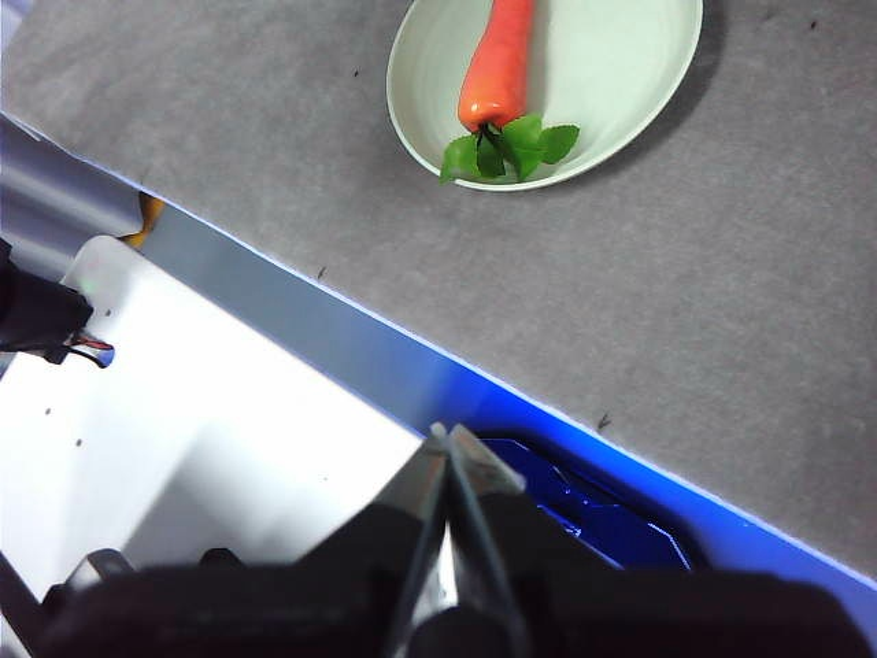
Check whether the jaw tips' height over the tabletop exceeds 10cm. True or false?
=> true
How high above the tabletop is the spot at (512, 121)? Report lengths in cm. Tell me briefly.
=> Its height is 3.8cm.
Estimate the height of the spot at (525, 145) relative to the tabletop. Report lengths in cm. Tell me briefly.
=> It's 3.4cm up.
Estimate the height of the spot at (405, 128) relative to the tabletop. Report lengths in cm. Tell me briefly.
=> Its height is 2.4cm.
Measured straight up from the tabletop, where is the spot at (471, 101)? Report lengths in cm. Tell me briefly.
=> It's 4.2cm up.
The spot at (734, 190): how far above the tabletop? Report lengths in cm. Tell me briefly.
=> Its height is 0.0cm.
